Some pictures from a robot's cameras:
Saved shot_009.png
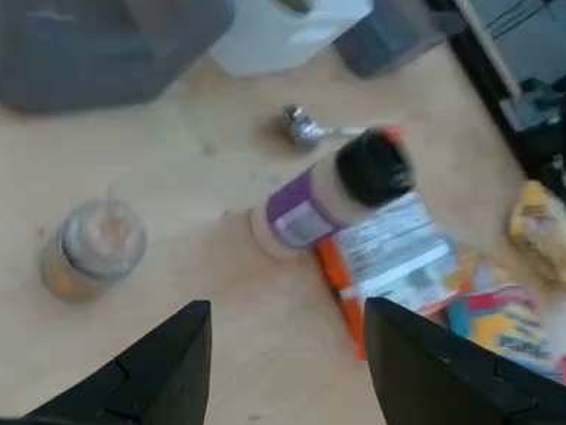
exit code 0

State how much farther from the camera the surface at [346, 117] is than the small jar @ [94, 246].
about 27.0 centimetres
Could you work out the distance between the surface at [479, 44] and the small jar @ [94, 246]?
about 73.1 centimetres
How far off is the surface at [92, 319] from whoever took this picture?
about 24.2 centimetres
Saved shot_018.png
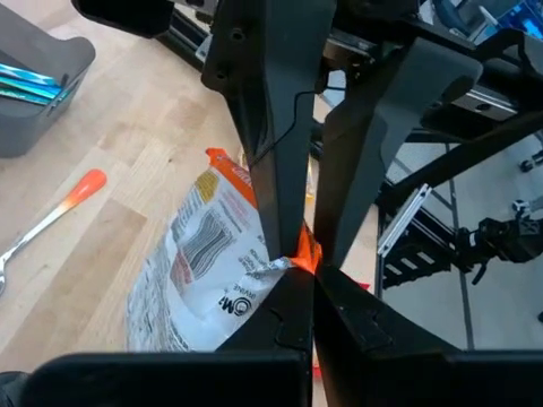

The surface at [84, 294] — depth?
about 34.7 centimetres
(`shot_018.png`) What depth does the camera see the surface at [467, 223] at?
about 287.1 centimetres
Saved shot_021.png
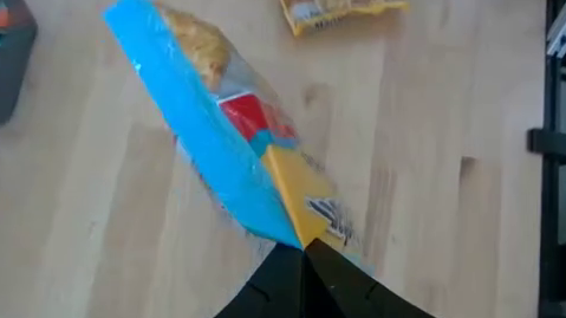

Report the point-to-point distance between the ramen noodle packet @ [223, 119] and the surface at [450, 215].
about 33.4 centimetres
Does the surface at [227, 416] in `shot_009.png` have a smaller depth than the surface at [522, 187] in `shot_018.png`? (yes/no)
yes
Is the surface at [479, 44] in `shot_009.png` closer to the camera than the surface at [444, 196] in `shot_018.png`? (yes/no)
yes
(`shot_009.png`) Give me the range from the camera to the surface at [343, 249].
about 35.2 centimetres
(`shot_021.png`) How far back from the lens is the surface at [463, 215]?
about 38.7 centimetres
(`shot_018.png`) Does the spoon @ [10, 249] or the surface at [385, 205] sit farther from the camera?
the surface at [385, 205]
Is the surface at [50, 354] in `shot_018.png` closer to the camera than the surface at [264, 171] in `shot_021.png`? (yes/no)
no
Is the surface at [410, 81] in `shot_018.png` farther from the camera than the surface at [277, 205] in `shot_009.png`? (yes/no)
no
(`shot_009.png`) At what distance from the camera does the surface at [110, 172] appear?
about 28.4 centimetres
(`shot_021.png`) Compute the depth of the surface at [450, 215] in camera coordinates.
about 38.5 centimetres
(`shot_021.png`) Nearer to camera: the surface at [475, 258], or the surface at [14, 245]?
the surface at [14, 245]
